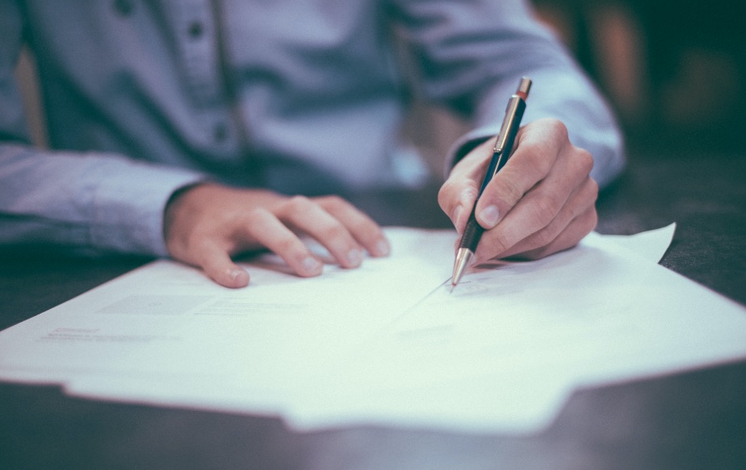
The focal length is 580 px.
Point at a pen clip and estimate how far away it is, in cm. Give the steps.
Position in the image: (507, 123)
Endpoints: (496, 152), (517, 95)
Apparent size = √((517 − 496)² + (152 − 95)²) = 61 px
True size ≈ 3.7 cm
Distance = focal length × true size ÷ apparent size = 580 × 3.7 ÷ 61 = 35.2 cm
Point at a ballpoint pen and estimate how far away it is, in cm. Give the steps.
Position in the image: (491, 172)
Endpoints: (452, 288), (526, 78)
Apparent size = √((526 − 452)² + (288 − 78)²) = 223 px
True size ≈ 13.2 cm
Distance = focal length × true size ÷ apparent size = 580 × 13.2 ÷ 223 = 34.3 cm
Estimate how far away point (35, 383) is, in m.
0.249
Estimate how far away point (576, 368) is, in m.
0.231
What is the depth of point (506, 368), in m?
0.234
